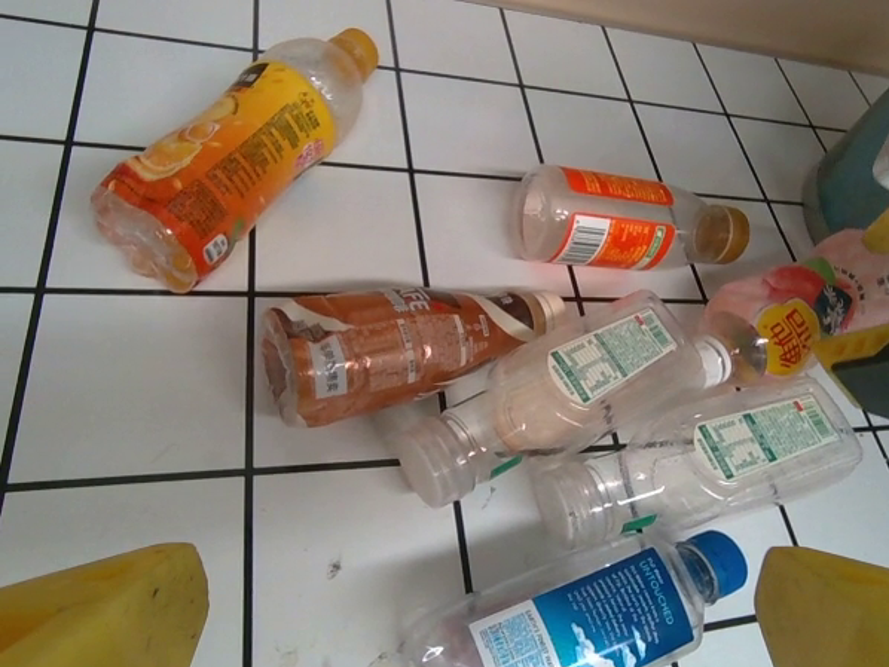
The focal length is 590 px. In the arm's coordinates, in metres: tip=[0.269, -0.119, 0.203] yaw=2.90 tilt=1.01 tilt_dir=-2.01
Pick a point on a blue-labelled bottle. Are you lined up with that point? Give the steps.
Blue-labelled bottle: pixel (595, 632)
Going straight down, the gripper lands at: (350, 648)
Offset right in the image ≈ 0.089 m
Offset up in the image ≈ 0.004 m
Image right, in the arm's axes = (cos(yaw), sin(yaw)) = (cos(2.90), sin(2.90)) = (-0.971, 0.239)
Image up, in the arm's axes = (-sin(yaw), cos(yaw)) = (-0.239, -0.971)
Move = offset right × image right + offset up × image up = 0.089 × (-0.971, 0.239) + 0.004 × (-0.239, -0.971) = (-0.087, 0.017) m
New position = tip + move = (0.269, -0.119) + (-0.087, 0.017) = (0.182, -0.102) m
Distance to move = √((-0.087)² + 0.017²) = 0.089 m
Lined up (within 0.02 m)? 0.089 ≥ 0.02, so no
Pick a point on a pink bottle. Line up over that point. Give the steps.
Pink bottle: pixel (788, 305)
Going straight down, the gripper lands at: (350, 648)
Offset right in the image ≈ 0.221 m
Offset up in the image ≈ 0.175 m
Image right, in the arm's axes = (cos(yaw), sin(yaw)) = (cos(2.90), sin(2.90)) = (-0.971, 0.239)
Image up, in the arm's axes = (-sin(yaw), cos(yaw)) = (-0.239, -0.971)
Move = offset right × image right + offset up × image up = 0.221 × (-0.971, 0.239) + 0.175 × (-0.239, -0.971) = (-0.256, -0.117) m
New position = tip + move = (0.269, -0.119) + (-0.256, -0.117) = (0.013, -0.236) m
Distance to move = √((-0.256)² + (-0.117)²) = 0.281 m
Lined up already (within 0.02 m)? 0.281 ≥ 0.02, so no
